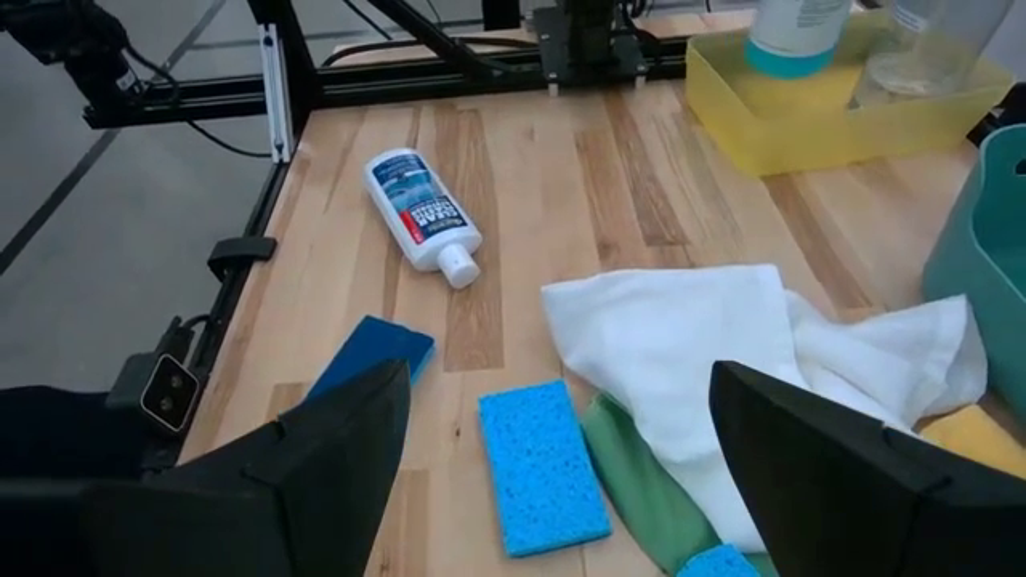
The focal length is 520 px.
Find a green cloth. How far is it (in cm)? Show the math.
Position in the image: (661, 513)
Opposite edges: (612, 504), (661, 468)
Size in pixels = sqrt((661 - 612)^2 + (504 - 468)^2) = 61 px
Real size ≈ 3.9 cm
Depth = focal length * real size / size in pixels = 520 * 3.9 / 61 = 33.2 cm
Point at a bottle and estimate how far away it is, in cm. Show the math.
Position in the image: (433, 229)
Opposite edges: (397, 239), (452, 198)
Size in pixels = sqrt((452 - 397)^2 + (239 - 198)^2) = 69 px
Real size ≈ 6.4 cm
Depth = focal length * real size / size in pixels = 520 * 6.4 / 69 = 48.2 cm
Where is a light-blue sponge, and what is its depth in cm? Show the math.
Position in the image: (553, 518)
Opposite edges: (525, 389), (559, 547)
Size in pixels = sqrt((559 - 525)^2 + (547 - 389)^2) = 162 px
Real size ≈ 10.3 cm
Depth = focal length * real size / size in pixels = 520 * 10.3 / 162 = 33.1 cm
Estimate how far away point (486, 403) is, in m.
0.361
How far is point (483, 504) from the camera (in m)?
0.330
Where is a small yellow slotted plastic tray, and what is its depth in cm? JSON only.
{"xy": [786, 127], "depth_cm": 48.2}
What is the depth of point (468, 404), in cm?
37.7
